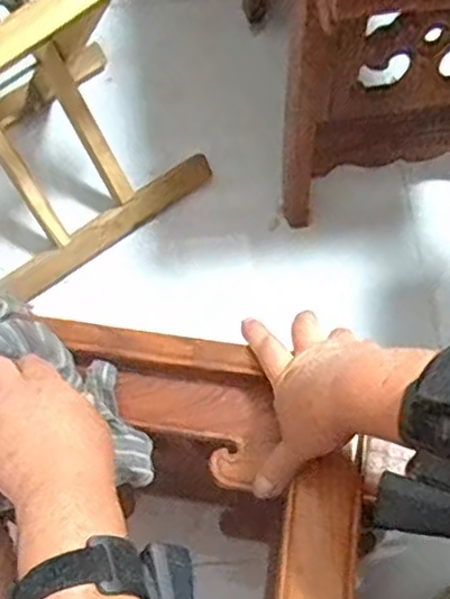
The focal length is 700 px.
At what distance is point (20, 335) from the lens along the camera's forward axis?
1.638 ft

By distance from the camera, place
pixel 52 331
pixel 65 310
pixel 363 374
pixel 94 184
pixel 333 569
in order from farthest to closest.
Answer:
pixel 94 184, pixel 65 310, pixel 52 331, pixel 333 569, pixel 363 374

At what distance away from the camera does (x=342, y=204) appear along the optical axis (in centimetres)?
88.9

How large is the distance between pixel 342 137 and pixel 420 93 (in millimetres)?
90

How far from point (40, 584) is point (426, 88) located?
68.6 centimetres

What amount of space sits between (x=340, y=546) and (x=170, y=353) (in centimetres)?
18.1

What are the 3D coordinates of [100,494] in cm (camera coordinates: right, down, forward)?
(-6.8, 10.6, 37.2)

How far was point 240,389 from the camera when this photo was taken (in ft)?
1.67

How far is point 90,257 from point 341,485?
0.51 meters

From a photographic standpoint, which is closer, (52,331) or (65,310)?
(52,331)

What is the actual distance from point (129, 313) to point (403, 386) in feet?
1.90

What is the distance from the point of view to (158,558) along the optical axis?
37.5 cm

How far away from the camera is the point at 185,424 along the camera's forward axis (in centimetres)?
50.3

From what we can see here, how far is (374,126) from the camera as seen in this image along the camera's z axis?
0.85 meters

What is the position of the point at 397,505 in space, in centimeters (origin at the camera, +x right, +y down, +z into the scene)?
(9.3, 11.0, 36.6)

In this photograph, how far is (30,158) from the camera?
1000 millimetres

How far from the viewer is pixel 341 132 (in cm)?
85.0

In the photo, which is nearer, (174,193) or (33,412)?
(33,412)

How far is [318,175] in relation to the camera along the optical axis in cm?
88.1

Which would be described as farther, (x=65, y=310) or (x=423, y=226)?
(x=423, y=226)

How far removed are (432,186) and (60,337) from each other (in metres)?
0.60

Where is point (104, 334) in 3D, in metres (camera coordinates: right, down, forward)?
(-0.086, 0.027, 0.514)

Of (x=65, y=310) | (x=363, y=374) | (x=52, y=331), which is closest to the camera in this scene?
(x=363, y=374)
